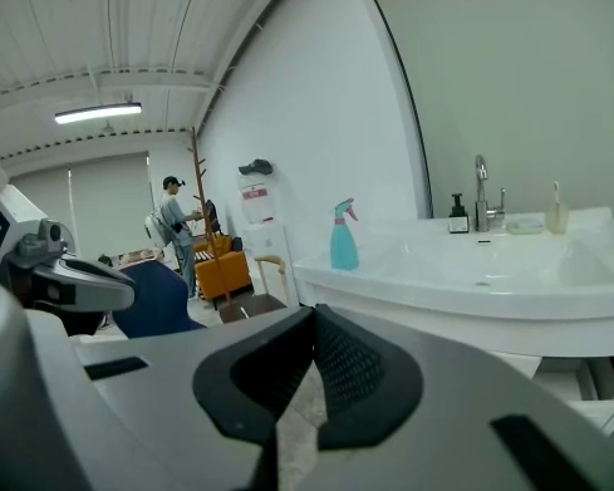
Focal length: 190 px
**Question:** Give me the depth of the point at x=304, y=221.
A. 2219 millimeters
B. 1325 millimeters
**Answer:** B

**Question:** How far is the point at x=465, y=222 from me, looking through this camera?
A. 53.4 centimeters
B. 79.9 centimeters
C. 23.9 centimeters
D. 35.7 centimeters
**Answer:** A

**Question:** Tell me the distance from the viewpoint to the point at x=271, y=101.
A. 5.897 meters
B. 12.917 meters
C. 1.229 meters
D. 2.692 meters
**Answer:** C

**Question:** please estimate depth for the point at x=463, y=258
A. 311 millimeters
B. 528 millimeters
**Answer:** B

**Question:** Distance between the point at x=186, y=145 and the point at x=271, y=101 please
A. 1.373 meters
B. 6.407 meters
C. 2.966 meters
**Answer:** C

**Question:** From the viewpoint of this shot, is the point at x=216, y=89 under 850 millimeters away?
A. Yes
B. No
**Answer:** B

